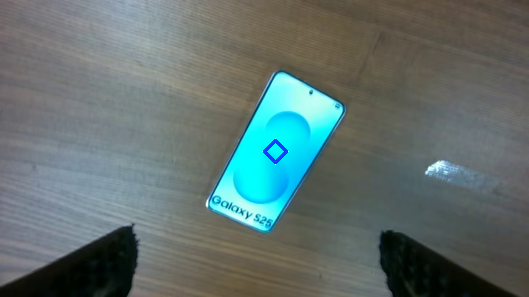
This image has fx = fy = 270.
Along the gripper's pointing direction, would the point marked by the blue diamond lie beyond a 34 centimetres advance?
No
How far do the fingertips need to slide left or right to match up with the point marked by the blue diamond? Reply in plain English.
Roughly 1.0 centimetres to the right.
